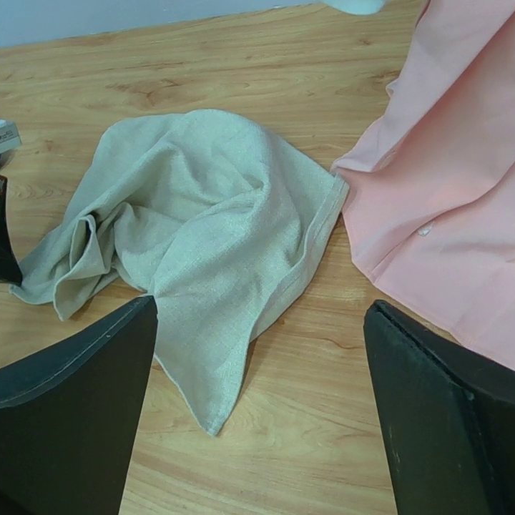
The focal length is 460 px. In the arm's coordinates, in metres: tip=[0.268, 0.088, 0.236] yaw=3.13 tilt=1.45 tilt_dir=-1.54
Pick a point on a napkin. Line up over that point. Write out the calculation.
Napkin: pixel (205, 214)
Spot straight below the gripper: (357, 439)
Gap right in the image ≈ -0.118 m
Gap up in the image ≈ 0.206 m
Image right, in the arm's axes = (cos(yaw), sin(yaw)) = (cos(3.13), sin(3.13)) = (-1.000, 0.012)
Image up, in the arm's axes = (-sin(yaw), cos(yaw)) = (-0.012, -1.000)
Move = gap right * image right + gap up * image up = -0.118 * (-1.000, 0.012) + 0.206 * (-0.012, -1.000) = (0.116, -0.207) m
New position = tip + move = (0.268, 0.088) + (0.116, -0.207) = (0.384, -0.119) m
Length of the move = sqrt(0.116^2 + (-0.207)^2) = 0.237 m
Already lined up (within 0.02 m)? 0.237 >= 0.02, so no
